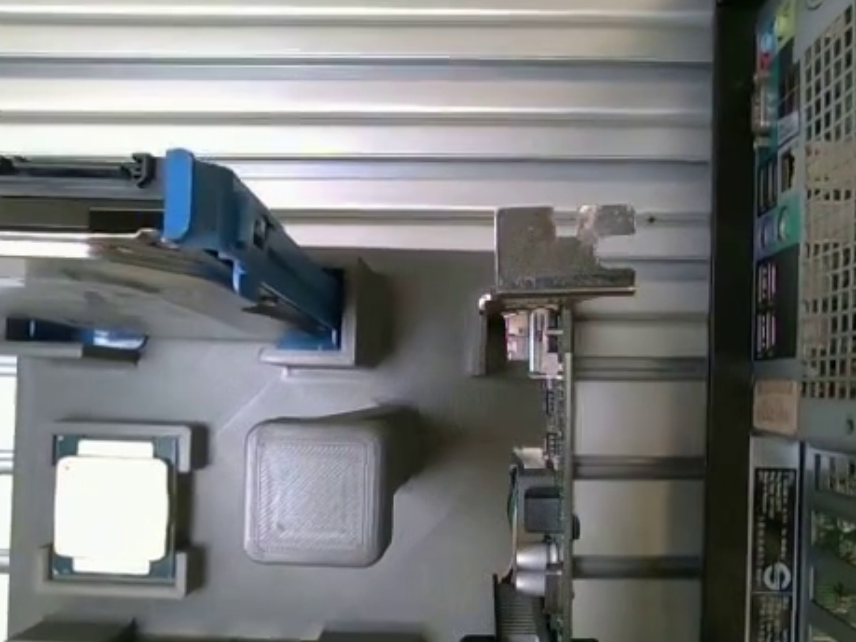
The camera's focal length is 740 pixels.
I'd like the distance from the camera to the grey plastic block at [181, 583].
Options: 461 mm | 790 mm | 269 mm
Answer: 269 mm
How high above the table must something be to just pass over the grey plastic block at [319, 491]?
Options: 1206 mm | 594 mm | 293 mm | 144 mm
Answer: 144 mm
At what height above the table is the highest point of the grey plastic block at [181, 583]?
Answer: 19 mm
